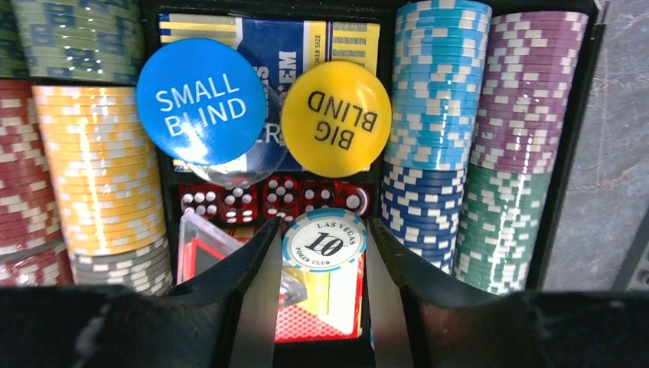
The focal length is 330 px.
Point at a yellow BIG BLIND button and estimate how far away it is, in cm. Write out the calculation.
Position in the image: (337, 110)
Edges: (286, 144), (387, 94)
Apparent span = √((387 − 286)² + (144 − 94)²) = 113 px
Physical span ≈ 5.0 cm
Distance = focal length × physical span ÷ apparent span = 330 × 5.0 ÷ 113 = 14.6 cm
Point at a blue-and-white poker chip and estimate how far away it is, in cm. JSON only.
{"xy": [325, 237], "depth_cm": 14.8}
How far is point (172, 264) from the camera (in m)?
0.163
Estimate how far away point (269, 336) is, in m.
0.101
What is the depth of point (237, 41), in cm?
13.7
